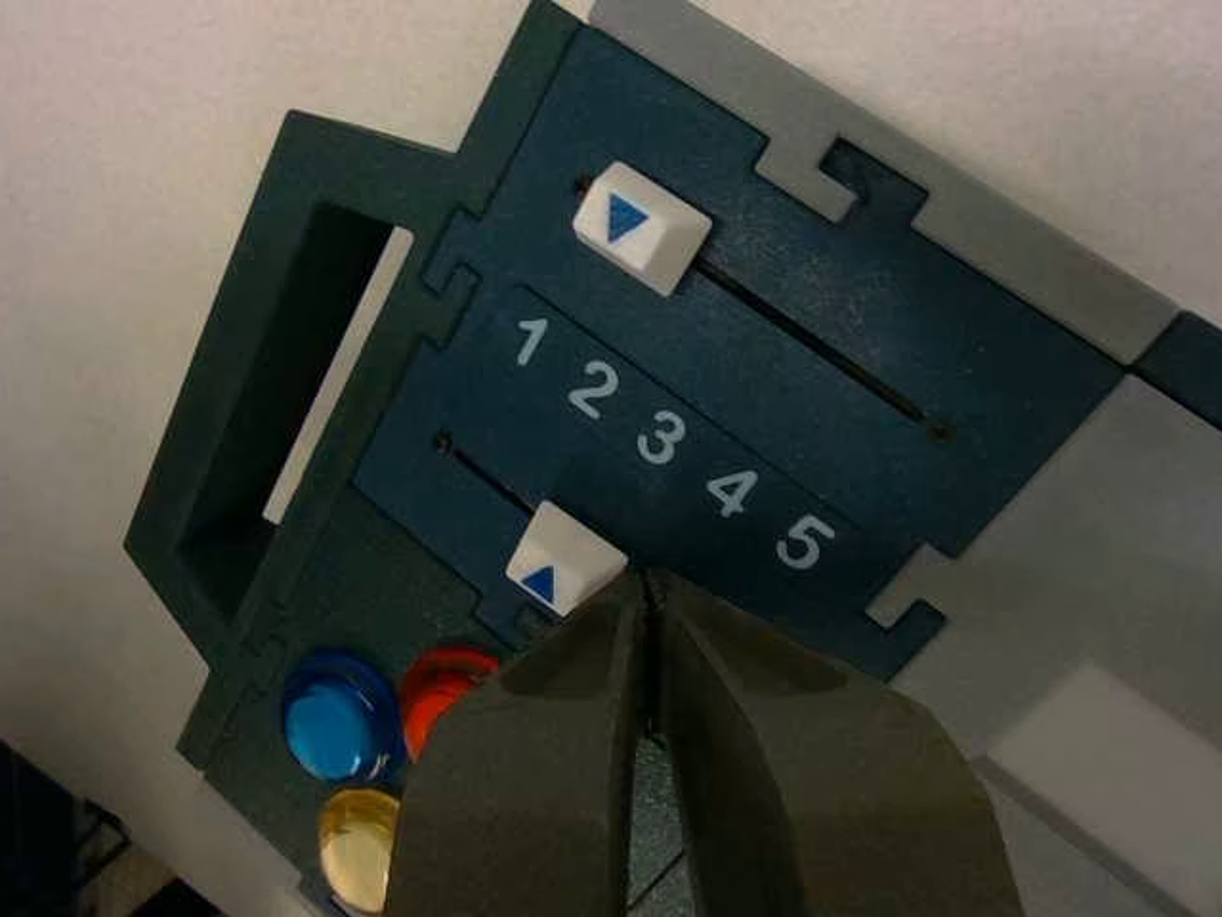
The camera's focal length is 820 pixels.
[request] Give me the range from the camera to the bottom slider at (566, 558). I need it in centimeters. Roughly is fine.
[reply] 15 centimeters
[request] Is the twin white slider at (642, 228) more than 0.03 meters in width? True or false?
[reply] false
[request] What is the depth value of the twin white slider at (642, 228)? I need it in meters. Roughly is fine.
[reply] 0.12 meters
